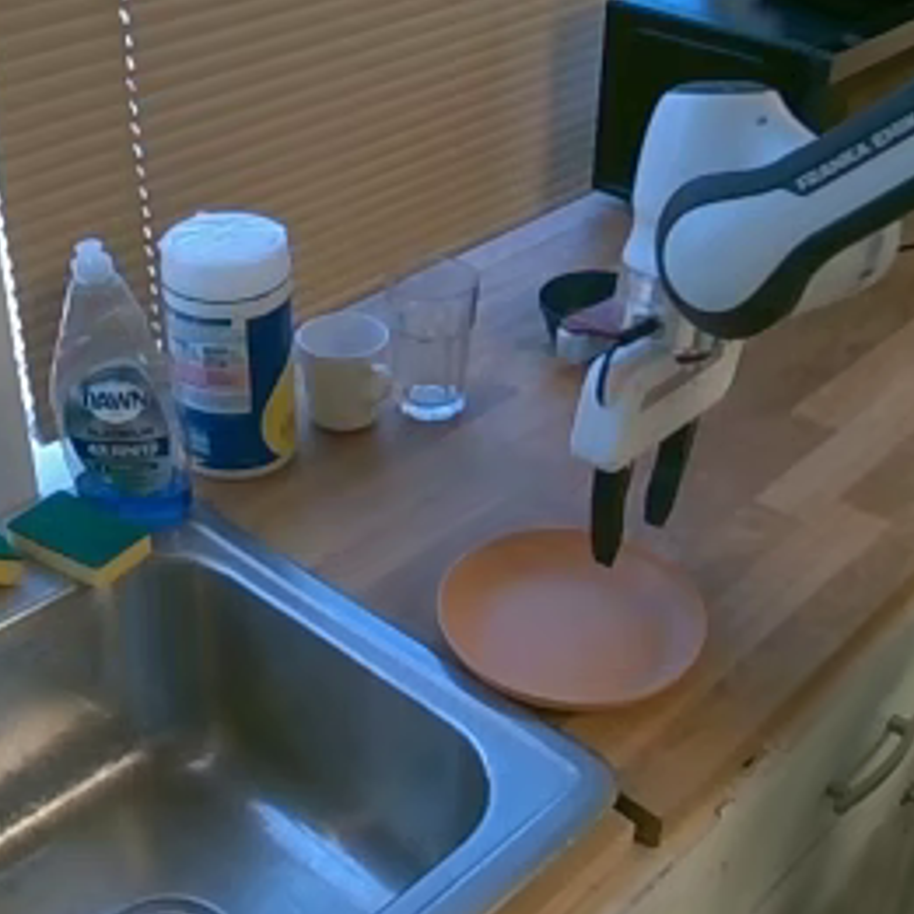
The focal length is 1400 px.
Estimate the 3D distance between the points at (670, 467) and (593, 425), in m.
0.161
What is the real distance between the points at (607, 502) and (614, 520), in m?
0.014
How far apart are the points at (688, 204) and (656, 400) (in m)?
0.189
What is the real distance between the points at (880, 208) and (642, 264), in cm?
21.7
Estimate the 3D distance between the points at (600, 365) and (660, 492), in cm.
20.6
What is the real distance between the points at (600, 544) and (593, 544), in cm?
0.6
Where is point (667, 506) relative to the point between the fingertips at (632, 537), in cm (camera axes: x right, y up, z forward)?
3.1, 2.2, 1.9
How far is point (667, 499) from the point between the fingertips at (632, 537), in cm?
4.5
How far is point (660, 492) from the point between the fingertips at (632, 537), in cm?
4.7
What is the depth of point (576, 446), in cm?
96.2
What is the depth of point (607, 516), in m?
1.018
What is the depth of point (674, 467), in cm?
108.1
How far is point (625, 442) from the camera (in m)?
0.957
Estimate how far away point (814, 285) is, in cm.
82.8
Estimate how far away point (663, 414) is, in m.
0.997
